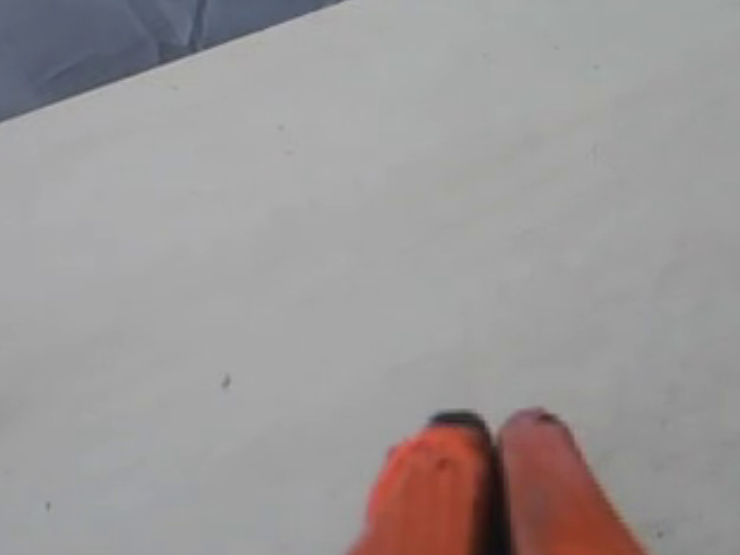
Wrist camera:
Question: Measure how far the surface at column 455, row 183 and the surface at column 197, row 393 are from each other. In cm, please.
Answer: 16.3

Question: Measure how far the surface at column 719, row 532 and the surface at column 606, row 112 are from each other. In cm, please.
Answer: 24.3

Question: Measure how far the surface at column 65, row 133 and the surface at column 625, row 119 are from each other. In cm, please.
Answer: 30.9

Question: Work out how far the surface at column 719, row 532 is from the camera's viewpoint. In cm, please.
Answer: 43.9

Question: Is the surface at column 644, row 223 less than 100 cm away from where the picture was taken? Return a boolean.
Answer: true

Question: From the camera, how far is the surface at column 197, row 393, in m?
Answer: 0.528

